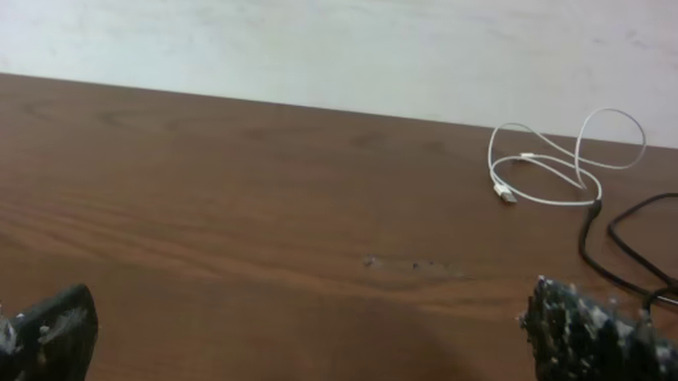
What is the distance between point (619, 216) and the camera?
0.459 meters

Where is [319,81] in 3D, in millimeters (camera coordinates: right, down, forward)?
(-28, -155, 602)

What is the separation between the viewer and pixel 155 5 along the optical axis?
0.559 metres

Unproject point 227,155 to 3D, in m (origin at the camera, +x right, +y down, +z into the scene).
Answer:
(-0.130, -0.041, 0.487)

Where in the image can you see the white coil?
[567,164]

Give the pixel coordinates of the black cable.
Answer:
[593,211]

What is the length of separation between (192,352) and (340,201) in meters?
0.208

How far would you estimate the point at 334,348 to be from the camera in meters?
0.292

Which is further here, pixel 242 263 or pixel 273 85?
pixel 273 85

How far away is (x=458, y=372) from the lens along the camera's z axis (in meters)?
0.288

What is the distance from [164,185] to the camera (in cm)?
42.5

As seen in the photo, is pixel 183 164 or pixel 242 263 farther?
pixel 183 164

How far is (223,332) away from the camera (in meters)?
0.291

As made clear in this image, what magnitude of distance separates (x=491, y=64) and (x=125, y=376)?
21.18 inches

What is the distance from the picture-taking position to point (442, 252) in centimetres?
38.7

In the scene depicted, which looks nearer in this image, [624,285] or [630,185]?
[624,285]

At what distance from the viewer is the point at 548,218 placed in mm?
445

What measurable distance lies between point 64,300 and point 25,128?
1.752 feet

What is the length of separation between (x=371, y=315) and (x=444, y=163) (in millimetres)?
255
